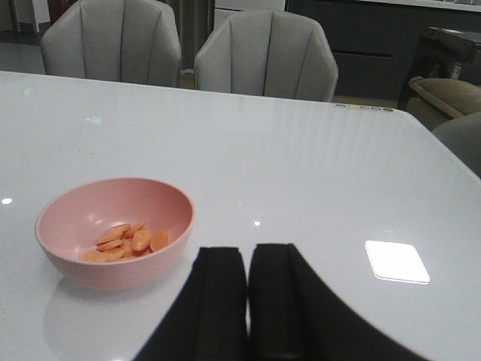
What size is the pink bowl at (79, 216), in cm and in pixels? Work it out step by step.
Real size: about 12.4 cm
Edges: (35, 233), (190, 233)
Size in the image = 190 - 35 = 155 px
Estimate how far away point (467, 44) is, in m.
1.66
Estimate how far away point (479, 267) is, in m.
0.41
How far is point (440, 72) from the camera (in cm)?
178.9
